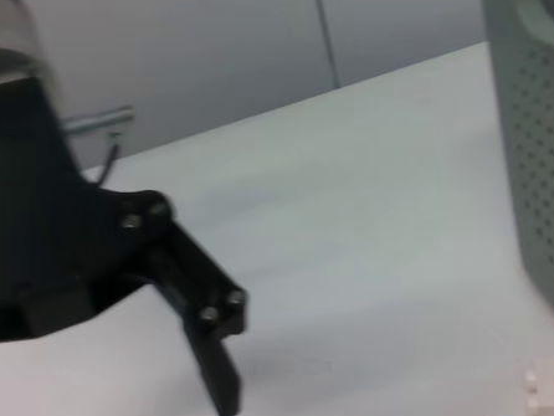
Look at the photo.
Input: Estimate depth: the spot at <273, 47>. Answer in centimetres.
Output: 74 centimetres.
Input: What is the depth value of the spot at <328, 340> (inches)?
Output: Close to 16 inches.
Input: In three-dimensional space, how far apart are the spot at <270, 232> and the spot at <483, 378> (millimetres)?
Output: Around 193 millimetres.
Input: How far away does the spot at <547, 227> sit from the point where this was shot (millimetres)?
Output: 339 millimetres, roughly.
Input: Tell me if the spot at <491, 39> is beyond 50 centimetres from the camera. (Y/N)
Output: N
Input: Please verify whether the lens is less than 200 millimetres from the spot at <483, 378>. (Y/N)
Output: N
